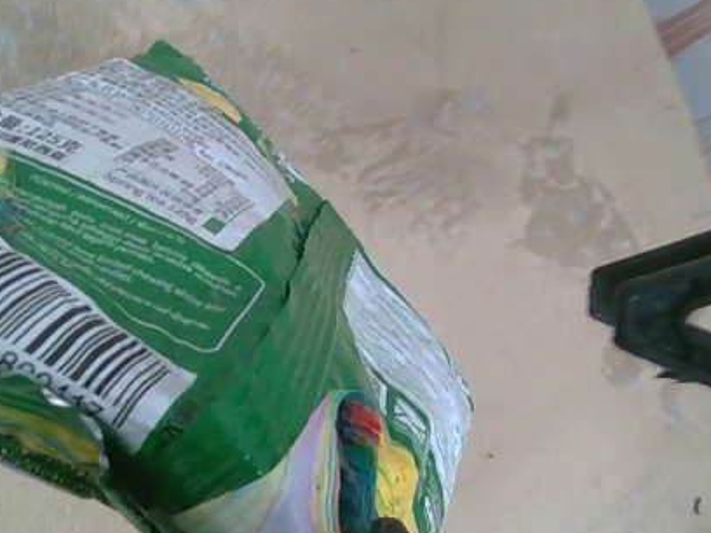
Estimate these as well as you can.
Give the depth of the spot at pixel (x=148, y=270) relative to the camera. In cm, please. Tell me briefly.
Its depth is about 8.4 centimetres.
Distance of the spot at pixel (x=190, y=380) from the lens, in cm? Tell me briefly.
About 7.4 centimetres.
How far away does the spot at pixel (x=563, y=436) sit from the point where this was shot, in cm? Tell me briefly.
I'd estimate 33.3 centimetres.
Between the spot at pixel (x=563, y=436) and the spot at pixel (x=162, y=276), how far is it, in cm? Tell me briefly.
Just about 29.1 centimetres.
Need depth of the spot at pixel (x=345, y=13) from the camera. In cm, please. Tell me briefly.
Maybe 32.8 centimetres.
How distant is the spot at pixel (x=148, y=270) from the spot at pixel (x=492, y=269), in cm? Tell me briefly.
approx 26.8 centimetres
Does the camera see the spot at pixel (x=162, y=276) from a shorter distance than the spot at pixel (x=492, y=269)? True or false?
True
